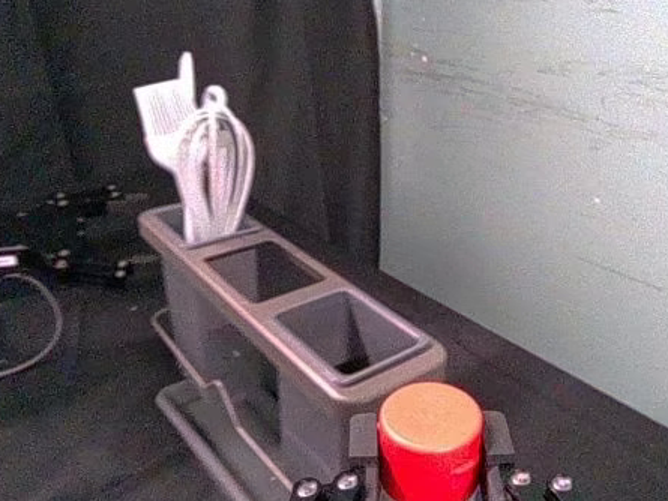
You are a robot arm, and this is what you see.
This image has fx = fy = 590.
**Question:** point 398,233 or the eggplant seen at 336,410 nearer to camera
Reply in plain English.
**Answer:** I can't spot any eggplant.

**Question:** What distance separates point 442,309 from the camera? Reply in plain English.
**Answer:** The picture puts point 442,309 at a depth of 0.604 meters.

